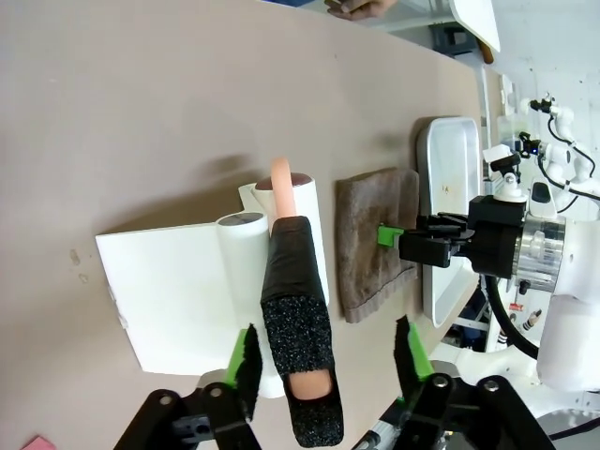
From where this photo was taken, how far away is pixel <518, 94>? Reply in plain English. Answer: That's 2.52 m.
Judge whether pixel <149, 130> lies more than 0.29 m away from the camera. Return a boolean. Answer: false
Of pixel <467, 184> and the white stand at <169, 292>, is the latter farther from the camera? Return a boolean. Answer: false
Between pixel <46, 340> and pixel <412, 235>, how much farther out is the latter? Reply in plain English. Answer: By about 0.20 m.
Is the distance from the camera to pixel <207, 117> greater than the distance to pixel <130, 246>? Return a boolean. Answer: true
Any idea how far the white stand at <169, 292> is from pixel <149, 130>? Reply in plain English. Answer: Roughly 0.10 m.
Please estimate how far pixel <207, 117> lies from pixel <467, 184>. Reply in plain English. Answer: ~0.62 m
